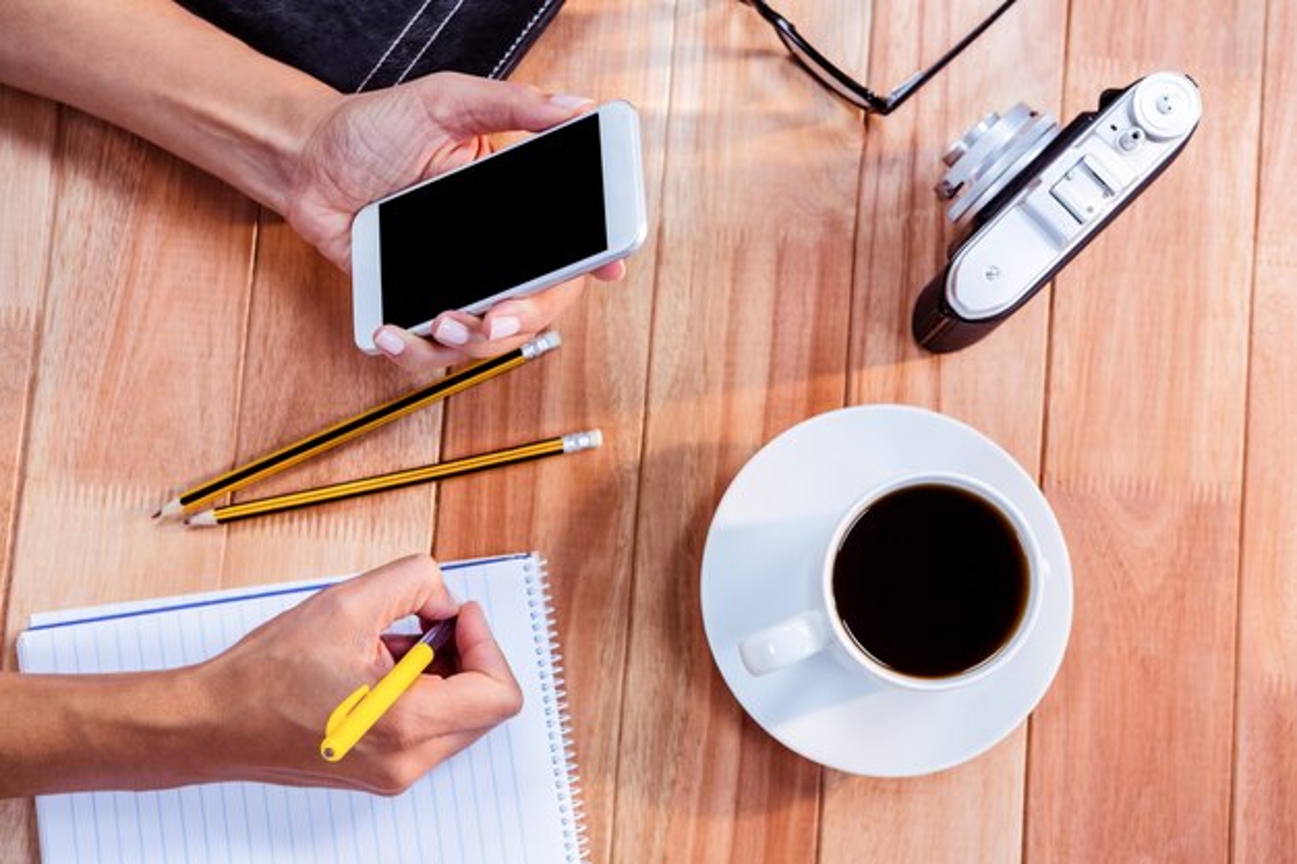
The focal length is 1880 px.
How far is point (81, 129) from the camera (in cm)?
85.5
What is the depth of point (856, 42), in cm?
85.2
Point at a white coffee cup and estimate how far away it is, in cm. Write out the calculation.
Pixel: (833, 628)
Endpoints: (742, 659), (1034, 541)
Size in pixels = √((1034 − 742)² + (659 − 541)²) = 315 px
Physical size ≈ 12.1 cm
Depth = focal length × physical size / size in pixels = 1880 × 12.1 / 315 = 72.2 cm
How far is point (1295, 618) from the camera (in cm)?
82.8
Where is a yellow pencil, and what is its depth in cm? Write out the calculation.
Pixel: (396, 479)
Endpoints: (185, 521), (599, 438)
Size in pixels = √((599 − 185)² + (521 − 438)²) = 422 px
Physical size ≈ 18.6 cm
Depth = focal length × physical size / size in pixels = 1880 × 18.6 / 422 = 82.9 cm
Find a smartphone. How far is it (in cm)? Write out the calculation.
Pixel: (502, 224)
Endpoints: (353, 295), (641, 158)
Size in pixels = √((641 − 353)² + (295 − 158)²) = 319 px
Physical size ≈ 13.2 cm
Depth = focal length × physical size / size in pixels = 1880 × 13.2 / 319 = 77.8 cm
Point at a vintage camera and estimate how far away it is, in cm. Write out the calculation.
Pixel: (1043, 197)
Endpoints: (912, 324), (1177, 73)
Size in pixels = √((1177 − 912)² + (324 − 73)²) = 365 px
Physical size ≈ 14.6 cm
Depth = focal length × physical size / size in pixels = 1880 × 14.6 / 365 = 75.2 cm
